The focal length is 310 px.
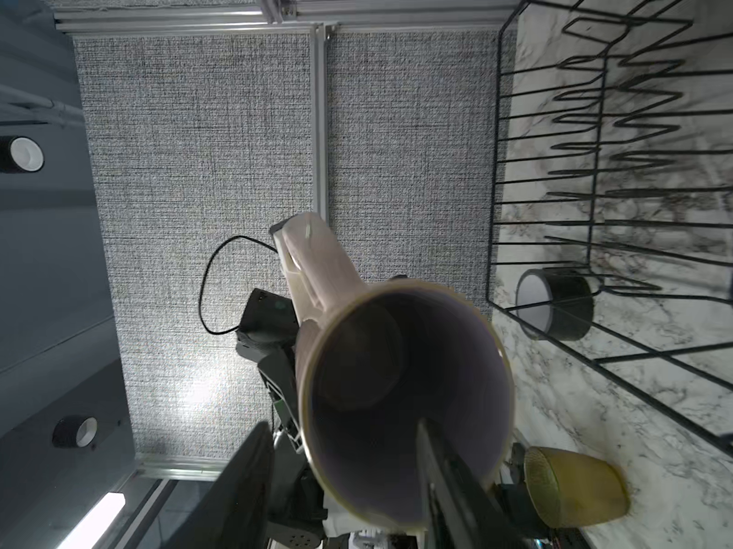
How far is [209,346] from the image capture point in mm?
783

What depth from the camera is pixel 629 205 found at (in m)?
0.37

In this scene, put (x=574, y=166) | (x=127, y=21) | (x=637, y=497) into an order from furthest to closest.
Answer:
(x=127, y=21) > (x=574, y=166) > (x=637, y=497)

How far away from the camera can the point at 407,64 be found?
667 millimetres

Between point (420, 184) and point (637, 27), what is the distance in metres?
0.41

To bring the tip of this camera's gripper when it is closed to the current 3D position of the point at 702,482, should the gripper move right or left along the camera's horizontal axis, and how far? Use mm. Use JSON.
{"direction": "right", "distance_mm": 296}

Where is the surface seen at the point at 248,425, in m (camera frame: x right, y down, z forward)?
(-0.328, 0.386, 0.830)

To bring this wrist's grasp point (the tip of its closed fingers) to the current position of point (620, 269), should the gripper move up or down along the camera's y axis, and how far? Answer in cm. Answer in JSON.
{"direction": "up", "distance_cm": 5.4}

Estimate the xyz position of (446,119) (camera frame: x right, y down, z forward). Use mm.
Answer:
(173, -321, 688)

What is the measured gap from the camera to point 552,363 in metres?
0.51

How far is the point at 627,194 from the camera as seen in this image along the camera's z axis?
36.8cm

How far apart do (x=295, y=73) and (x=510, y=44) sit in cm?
45.3

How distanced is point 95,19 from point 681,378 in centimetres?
112.0

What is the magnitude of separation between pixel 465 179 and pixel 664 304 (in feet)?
1.50

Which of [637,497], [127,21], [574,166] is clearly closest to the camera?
[637,497]

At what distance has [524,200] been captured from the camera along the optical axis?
597 millimetres

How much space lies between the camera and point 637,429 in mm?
359

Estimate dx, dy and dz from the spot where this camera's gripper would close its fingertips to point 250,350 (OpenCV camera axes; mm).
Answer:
(-104, 18, 188)

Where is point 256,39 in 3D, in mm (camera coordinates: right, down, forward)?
(-246, -485, 649)

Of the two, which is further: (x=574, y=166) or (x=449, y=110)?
(x=449, y=110)

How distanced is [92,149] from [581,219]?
3.288 ft

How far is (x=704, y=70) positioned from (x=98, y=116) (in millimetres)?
1017

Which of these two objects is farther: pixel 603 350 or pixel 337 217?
pixel 337 217

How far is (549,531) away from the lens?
0.48m

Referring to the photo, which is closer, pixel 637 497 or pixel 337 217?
pixel 637 497

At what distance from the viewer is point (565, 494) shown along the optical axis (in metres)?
0.35

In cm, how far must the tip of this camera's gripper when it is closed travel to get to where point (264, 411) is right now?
82.8
